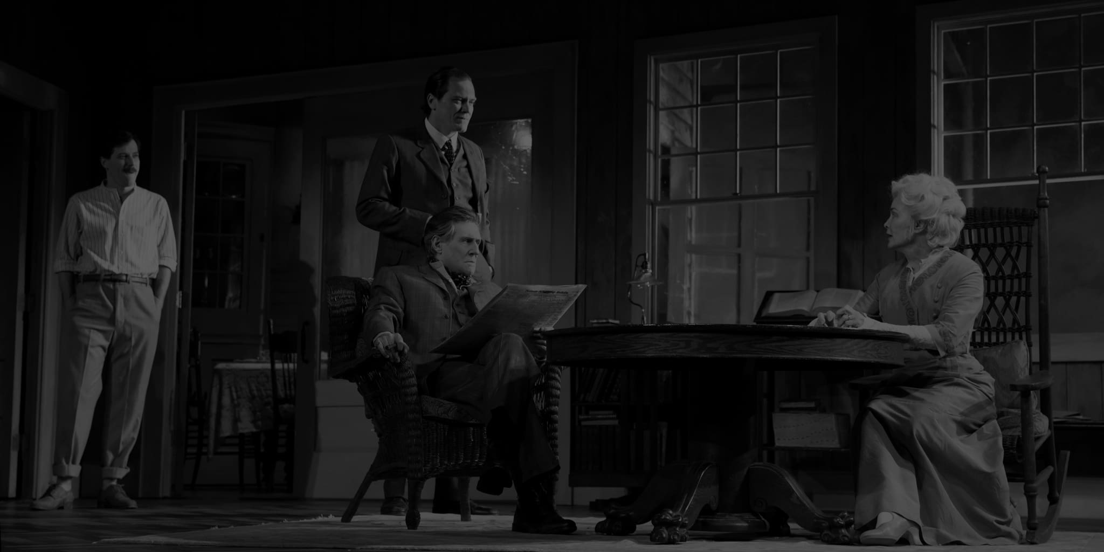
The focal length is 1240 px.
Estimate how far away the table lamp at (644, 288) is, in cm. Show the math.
Edges: (647, 253), (639, 322)
True span ~ 31.5 cm
Span in the image = sqrt((647 - 639)**2 + (322 - 253)**2) = 69 px
Depth = focal length * true span / span in the image = 1240 * 31.5 / 69 = 566.1 cm
